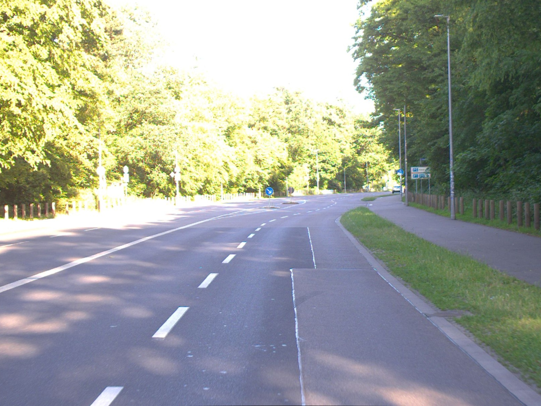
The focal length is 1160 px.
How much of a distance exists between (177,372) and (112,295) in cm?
731

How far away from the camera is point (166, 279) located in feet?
65.0

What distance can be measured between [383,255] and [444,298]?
36.3 feet

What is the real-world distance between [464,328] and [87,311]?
188 inches

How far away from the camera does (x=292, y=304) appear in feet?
51.1

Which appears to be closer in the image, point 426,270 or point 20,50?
point 426,270

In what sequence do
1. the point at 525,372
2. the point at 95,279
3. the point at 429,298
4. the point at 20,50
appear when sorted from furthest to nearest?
the point at 20,50
the point at 95,279
the point at 429,298
the point at 525,372

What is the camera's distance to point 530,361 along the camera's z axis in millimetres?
10296

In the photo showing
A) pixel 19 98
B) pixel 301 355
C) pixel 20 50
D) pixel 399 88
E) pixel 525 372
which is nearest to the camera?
pixel 525 372

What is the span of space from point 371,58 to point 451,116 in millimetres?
12778

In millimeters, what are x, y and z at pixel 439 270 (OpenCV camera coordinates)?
(2943, 1170, 20217)

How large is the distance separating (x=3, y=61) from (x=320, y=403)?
42.4 meters

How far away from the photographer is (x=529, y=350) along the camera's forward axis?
1091cm

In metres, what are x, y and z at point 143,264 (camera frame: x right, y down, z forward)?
(-2.59, 1.23, 23.58)

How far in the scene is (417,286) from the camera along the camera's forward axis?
18.4 m

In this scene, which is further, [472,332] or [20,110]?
[20,110]

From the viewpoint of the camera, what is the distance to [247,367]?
10.1 m

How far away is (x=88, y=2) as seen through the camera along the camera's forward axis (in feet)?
158

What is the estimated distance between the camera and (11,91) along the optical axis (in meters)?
47.7

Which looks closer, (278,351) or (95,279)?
(278,351)

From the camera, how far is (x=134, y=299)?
52.7 ft

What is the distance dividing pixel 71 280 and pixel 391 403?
1195 centimetres

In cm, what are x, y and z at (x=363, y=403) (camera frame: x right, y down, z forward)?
(67, 144, 841)
